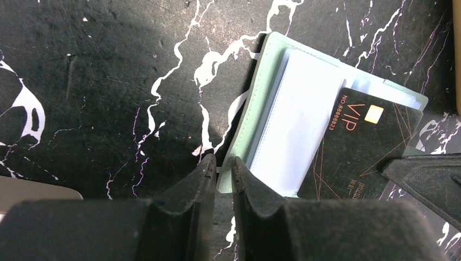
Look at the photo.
Is the gap between the fingertips and the black credit card located at (361,147) smaller than 200 millimetres? (yes/no)
Yes.

